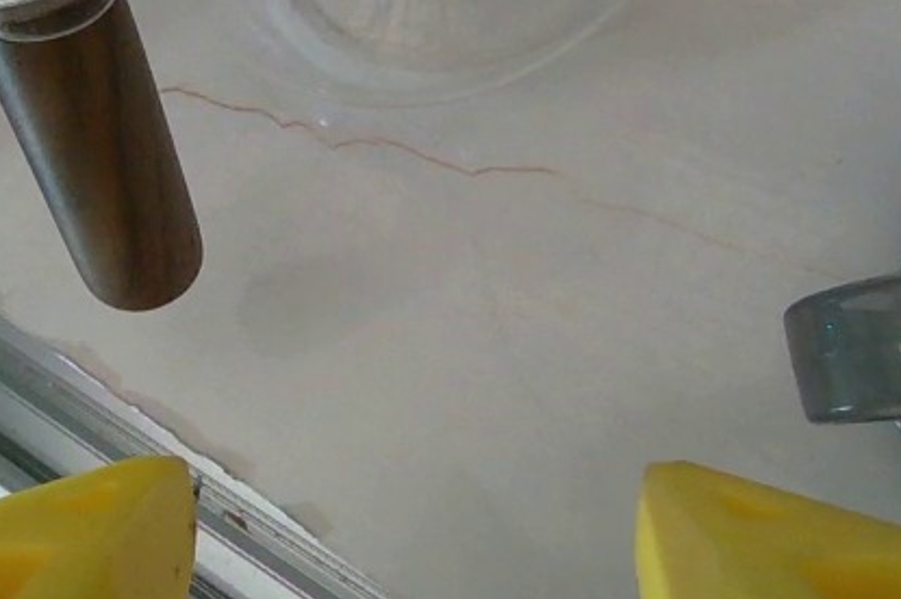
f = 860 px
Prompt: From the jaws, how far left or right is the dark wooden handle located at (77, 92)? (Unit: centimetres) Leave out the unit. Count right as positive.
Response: -4.4

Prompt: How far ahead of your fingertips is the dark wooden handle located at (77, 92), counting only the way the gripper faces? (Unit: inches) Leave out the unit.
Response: 1.4

